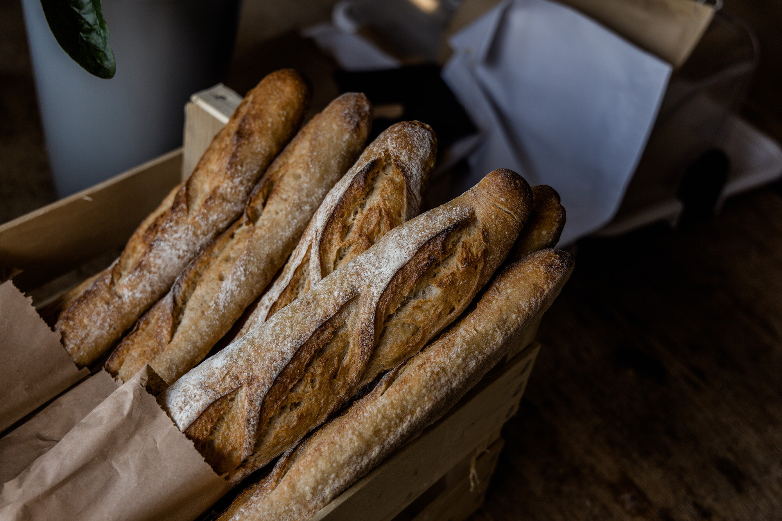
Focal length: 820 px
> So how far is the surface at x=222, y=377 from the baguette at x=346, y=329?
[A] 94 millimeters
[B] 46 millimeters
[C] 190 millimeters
[A]
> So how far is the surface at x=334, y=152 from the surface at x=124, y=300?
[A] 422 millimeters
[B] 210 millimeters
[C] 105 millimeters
[B]
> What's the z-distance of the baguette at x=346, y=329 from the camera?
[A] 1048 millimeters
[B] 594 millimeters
[B]
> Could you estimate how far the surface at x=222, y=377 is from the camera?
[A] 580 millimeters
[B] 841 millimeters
[A]
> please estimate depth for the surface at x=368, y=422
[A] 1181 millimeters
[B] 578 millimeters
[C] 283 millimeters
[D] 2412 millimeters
[B]
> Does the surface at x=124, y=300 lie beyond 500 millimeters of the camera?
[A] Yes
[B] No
[A]
